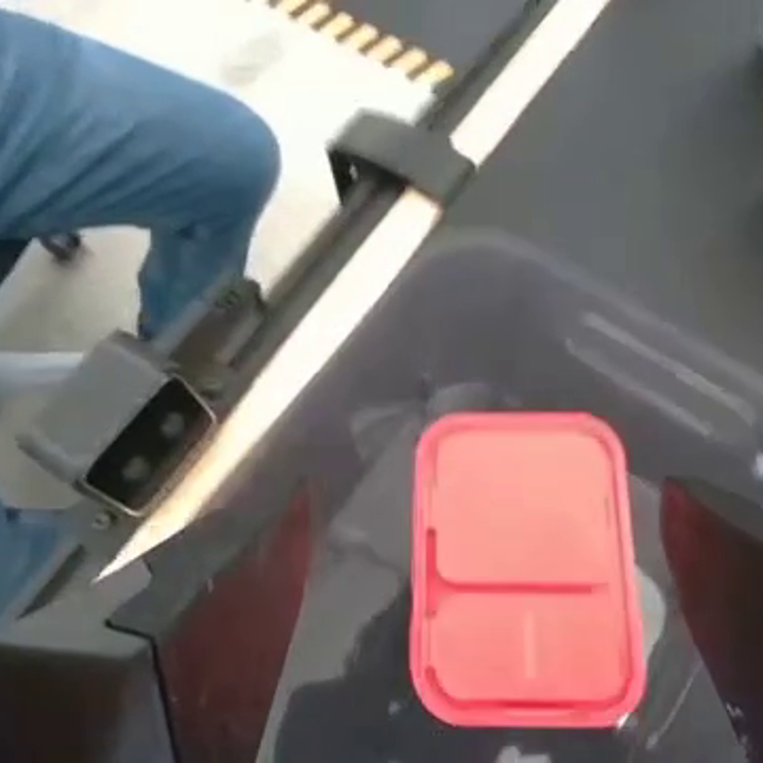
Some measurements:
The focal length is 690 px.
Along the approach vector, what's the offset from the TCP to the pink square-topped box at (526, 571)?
26 millimetres more.
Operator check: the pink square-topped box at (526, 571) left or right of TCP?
Right!
